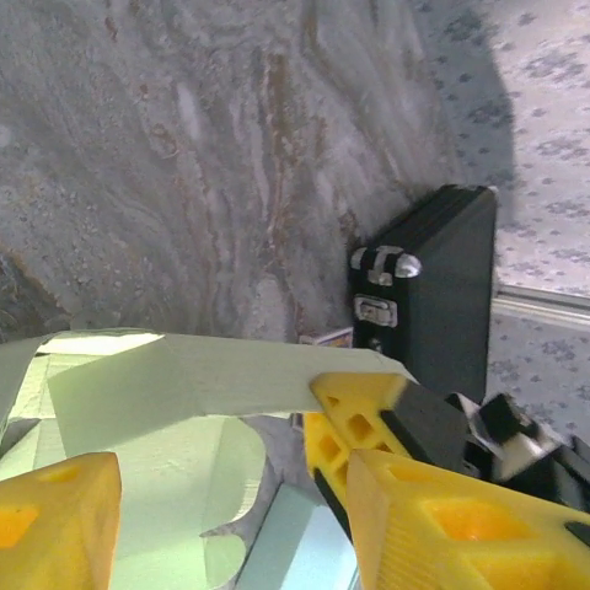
In the pointing direction, the distance still to close between the jaws and the black case @ (422, 279) is 0.316 metres.
Relative to the gripper, the black case @ (422, 279) is on the right.
